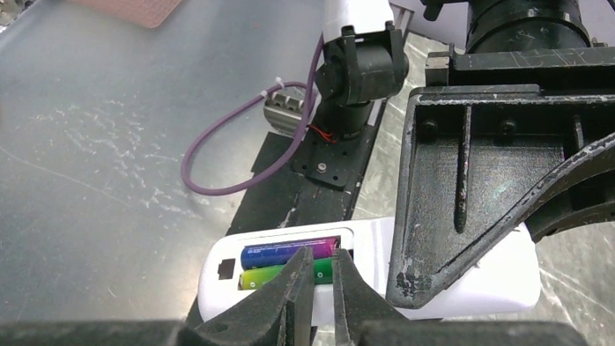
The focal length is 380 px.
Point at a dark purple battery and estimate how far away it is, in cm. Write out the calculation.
Location: (268, 254)
Opposite edges: (240, 258), (336, 246)
Size in the image = sqrt((336 - 240)^2 + (258 - 246)^2) = 97 px
Actual size ≈ 4.3 cm
Depth = focal length * actual size / size in the image = 380 * 4.3 / 97 = 16.8 cm
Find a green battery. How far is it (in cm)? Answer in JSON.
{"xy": [322, 276], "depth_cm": 15.0}
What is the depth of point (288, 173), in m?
0.465
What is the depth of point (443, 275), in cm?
13.2
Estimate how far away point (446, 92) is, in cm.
15.0
